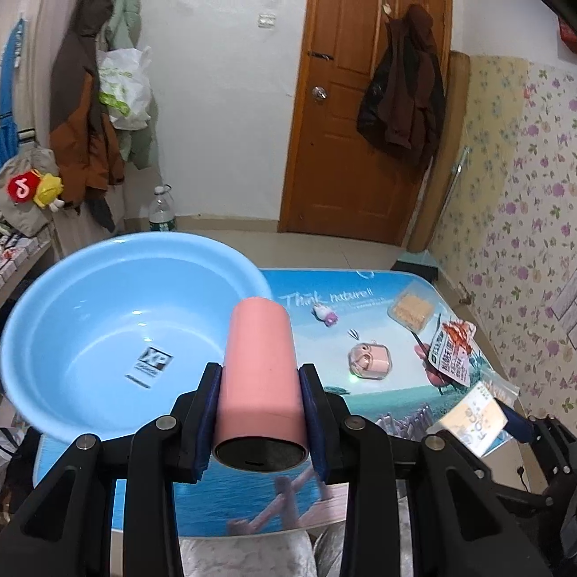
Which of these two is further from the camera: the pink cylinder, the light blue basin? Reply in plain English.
Measured from the camera, the farther of the pink cylinder and the light blue basin is the light blue basin.

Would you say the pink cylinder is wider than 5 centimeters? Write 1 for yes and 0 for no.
0

